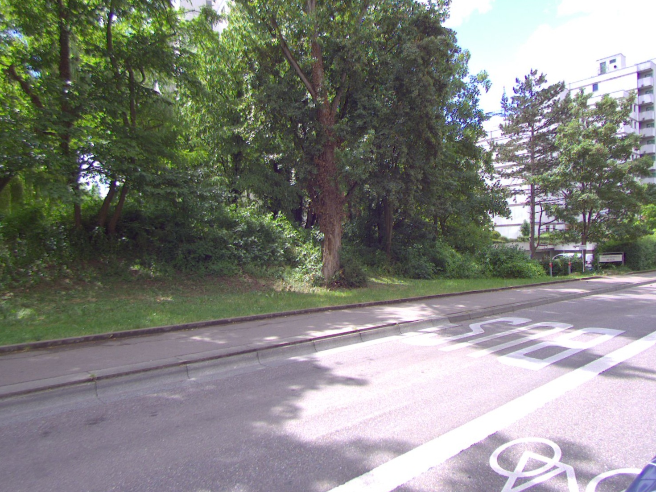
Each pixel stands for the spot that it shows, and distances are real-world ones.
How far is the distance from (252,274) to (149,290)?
346 centimetres

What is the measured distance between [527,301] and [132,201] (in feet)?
42.1

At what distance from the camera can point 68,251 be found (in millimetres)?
11766

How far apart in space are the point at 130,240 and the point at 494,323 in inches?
397

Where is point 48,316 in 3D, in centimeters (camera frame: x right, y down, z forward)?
(-519, 125, 798)

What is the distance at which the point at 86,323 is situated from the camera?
702 cm

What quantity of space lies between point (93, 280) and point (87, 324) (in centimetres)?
439

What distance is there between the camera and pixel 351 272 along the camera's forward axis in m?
13.5

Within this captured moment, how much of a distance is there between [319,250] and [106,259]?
6.61 m

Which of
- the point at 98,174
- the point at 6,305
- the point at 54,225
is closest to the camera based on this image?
the point at 6,305

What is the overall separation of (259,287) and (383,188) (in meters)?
4.74

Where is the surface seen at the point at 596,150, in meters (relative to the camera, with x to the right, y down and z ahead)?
(13.13, -4.51, 22.32)

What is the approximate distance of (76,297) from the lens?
9.71 meters

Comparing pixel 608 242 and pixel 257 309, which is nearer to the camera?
pixel 257 309

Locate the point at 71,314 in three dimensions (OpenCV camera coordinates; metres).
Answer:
(-4.73, 1.21, 7.95)

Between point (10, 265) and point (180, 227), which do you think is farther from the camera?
point (180, 227)

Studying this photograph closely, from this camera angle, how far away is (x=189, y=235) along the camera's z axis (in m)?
14.2

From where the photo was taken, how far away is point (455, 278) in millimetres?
17648

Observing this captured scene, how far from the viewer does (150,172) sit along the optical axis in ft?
35.3

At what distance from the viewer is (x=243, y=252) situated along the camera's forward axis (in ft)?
46.2

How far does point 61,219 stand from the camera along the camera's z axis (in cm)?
1318

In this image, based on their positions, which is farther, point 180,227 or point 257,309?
point 180,227

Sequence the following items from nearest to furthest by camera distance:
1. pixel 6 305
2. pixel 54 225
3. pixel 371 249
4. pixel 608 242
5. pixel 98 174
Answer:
pixel 6 305 → pixel 98 174 → pixel 54 225 → pixel 371 249 → pixel 608 242
